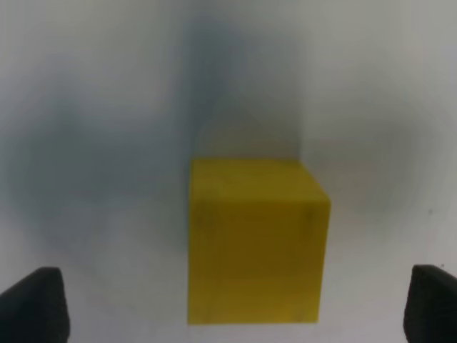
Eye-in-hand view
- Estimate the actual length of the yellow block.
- About 6.0 centimetres, I think.
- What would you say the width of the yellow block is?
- Around 4.1 centimetres, I'd say.
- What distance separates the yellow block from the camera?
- I'd say 12.9 centimetres.
